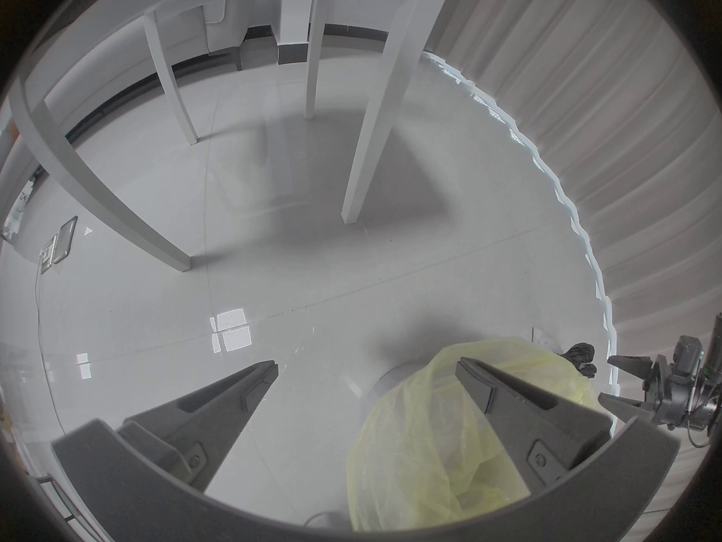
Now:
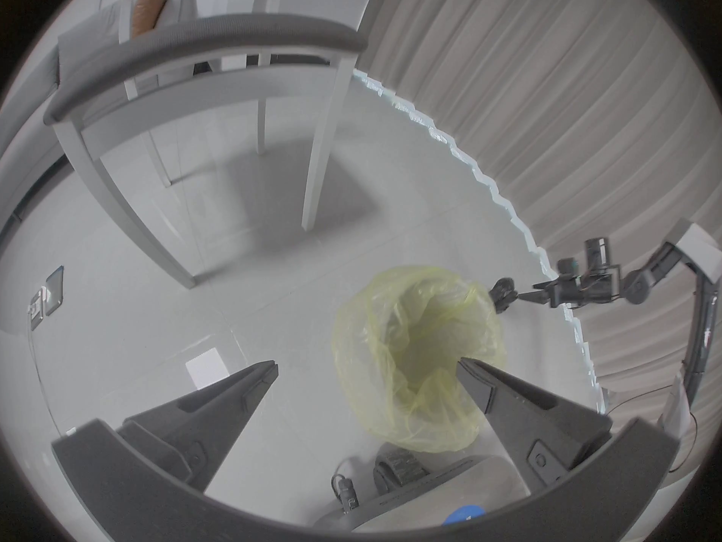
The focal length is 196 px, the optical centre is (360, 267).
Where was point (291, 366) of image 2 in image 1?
[285, 403]
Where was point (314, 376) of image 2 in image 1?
[312, 422]
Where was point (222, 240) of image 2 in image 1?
[235, 216]
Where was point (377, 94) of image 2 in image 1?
[455, 81]
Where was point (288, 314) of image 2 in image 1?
[296, 335]
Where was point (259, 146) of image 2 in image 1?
[307, 110]
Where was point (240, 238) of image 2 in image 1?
[258, 218]
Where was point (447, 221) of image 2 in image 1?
[525, 244]
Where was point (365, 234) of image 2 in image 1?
[425, 243]
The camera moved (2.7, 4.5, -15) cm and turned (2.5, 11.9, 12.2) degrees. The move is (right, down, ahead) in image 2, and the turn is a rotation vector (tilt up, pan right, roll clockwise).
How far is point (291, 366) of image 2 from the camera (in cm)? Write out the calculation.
Match in image 1: (285, 403)
Lens distortion: too large to triangulate
Estimated depth ≈ 38.0 cm
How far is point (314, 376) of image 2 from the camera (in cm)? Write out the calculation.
Match in image 1: (312, 422)
Lens distortion: too large to triangulate
Estimated depth ≈ 38.6 cm
